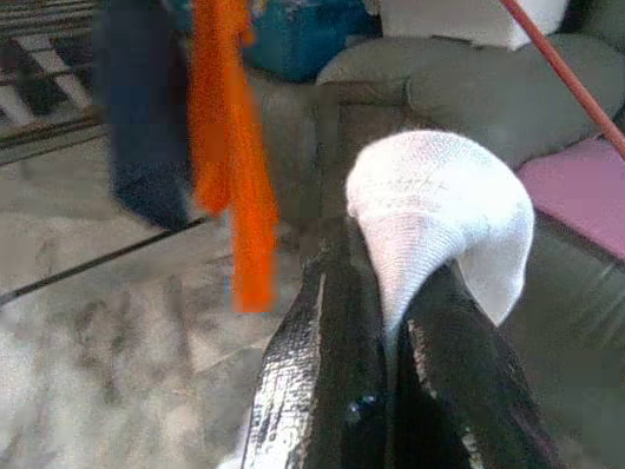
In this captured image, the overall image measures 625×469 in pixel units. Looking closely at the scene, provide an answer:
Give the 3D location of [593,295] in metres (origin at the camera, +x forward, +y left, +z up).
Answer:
(0.624, -0.383, -0.083)

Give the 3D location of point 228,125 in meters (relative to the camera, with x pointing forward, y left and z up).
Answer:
(0.680, 0.120, 0.156)

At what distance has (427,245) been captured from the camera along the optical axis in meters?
0.071

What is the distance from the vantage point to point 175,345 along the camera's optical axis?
3.248ft

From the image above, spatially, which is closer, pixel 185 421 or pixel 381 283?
pixel 381 283

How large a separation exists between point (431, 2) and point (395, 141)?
3.017 ft

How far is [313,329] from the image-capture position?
6.2 cm

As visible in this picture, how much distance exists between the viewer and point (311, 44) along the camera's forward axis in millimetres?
954

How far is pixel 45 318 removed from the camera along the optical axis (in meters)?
1.047

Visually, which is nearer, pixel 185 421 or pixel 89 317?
pixel 185 421

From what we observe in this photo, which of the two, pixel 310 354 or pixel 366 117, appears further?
pixel 366 117

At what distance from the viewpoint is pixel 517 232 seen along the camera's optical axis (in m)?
0.087

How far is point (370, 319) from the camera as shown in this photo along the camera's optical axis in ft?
0.207

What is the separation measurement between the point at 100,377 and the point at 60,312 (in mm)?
213

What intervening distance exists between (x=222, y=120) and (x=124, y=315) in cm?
57.6

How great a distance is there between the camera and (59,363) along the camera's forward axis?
3.146 feet

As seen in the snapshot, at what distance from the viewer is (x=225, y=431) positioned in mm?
853

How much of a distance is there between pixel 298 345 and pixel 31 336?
112.7cm

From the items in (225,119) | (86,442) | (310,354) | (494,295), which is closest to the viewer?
(310,354)

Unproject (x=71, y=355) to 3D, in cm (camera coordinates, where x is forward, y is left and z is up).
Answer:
(97.6, 47.7, -23.9)

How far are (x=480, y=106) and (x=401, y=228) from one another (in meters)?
0.714

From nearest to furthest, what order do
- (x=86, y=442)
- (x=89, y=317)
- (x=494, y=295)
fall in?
1. (x=494, y=295)
2. (x=86, y=442)
3. (x=89, y=317)

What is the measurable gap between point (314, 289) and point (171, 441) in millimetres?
881
